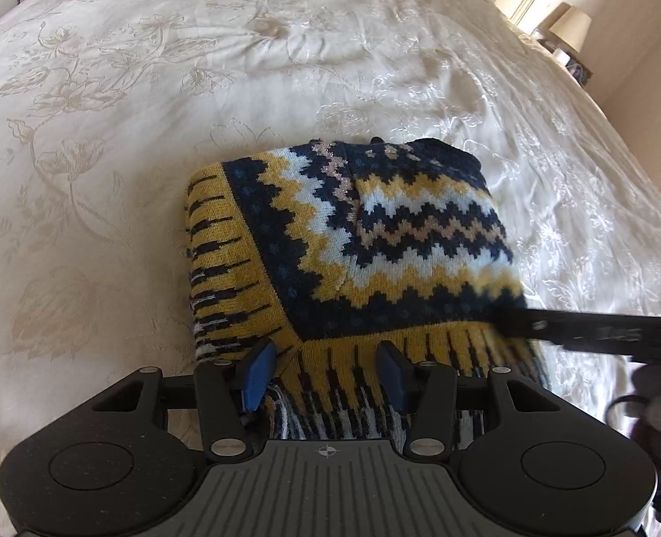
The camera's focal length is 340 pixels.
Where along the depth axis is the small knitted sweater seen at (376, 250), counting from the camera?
~175 mm
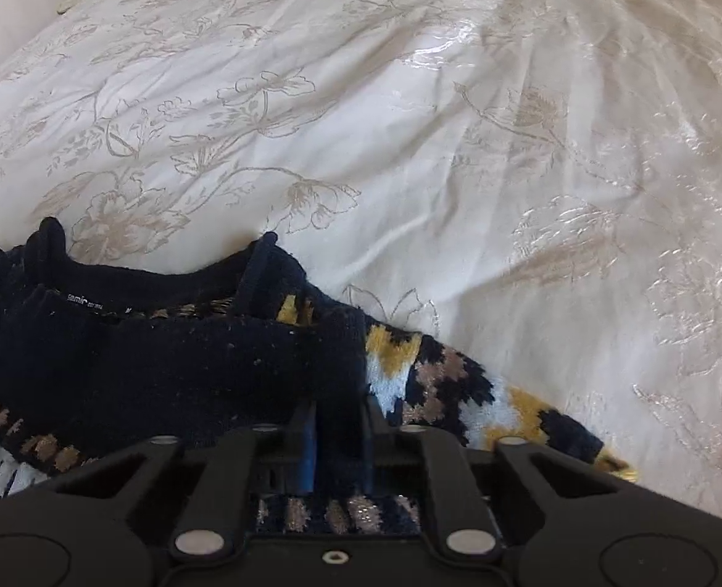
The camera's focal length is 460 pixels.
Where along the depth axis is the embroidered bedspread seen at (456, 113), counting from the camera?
~242 mm
